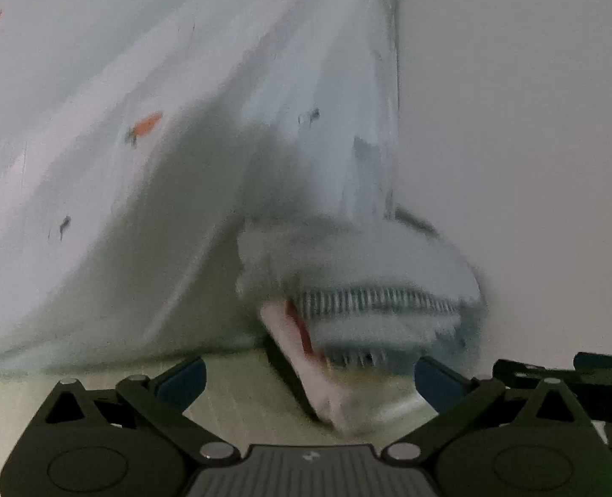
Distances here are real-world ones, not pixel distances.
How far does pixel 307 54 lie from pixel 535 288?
51.7 cm

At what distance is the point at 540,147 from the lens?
13.21 inches

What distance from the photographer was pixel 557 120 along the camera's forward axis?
0.991 ft

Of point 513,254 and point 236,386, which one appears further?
point 236,386

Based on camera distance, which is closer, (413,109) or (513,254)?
(513,254)

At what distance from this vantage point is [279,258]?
0.380 meters

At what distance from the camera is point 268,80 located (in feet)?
1.537

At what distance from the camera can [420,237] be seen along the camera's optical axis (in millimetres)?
486

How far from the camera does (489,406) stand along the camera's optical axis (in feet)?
0.226

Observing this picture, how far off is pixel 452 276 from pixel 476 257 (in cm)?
8.0

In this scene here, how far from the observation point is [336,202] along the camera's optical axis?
59.1 centimetres

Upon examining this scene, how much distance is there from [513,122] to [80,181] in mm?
646

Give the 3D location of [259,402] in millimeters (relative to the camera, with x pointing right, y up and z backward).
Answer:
(-80, -260, -492)

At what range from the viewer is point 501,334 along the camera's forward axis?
1.338 ft

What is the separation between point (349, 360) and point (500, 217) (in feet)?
1.004

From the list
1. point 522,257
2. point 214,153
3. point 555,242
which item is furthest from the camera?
point 214,153

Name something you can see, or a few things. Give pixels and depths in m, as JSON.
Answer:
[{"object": "grey garment", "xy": [353, 255], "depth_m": 0.402}, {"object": "plain white wall", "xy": [523, 166], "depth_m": 0.367}]

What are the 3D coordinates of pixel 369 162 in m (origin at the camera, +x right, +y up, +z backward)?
(0.122, 0.170, -0.602)
